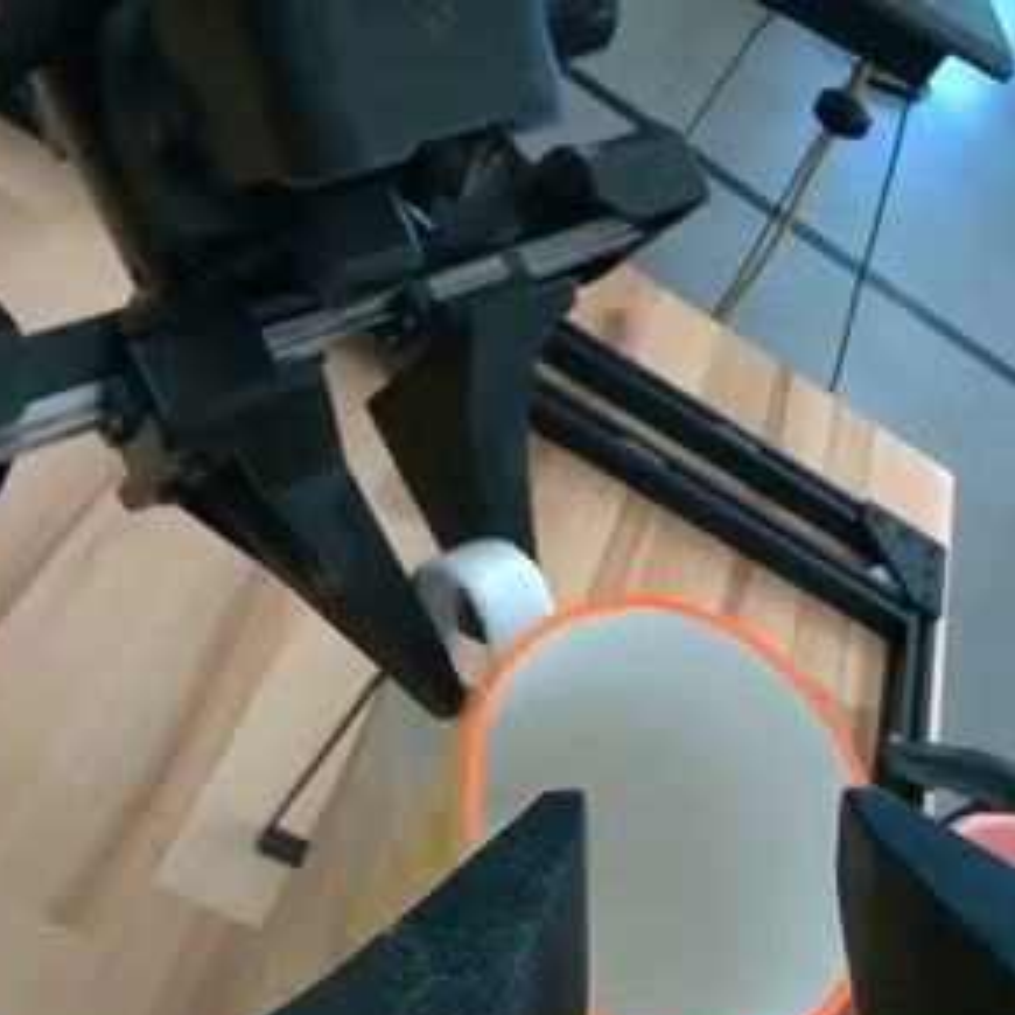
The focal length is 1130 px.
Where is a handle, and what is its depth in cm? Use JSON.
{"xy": [481, 579], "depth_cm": 22.3}
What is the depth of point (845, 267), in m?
2.30
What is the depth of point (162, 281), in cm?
19.8
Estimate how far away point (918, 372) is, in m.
2.21
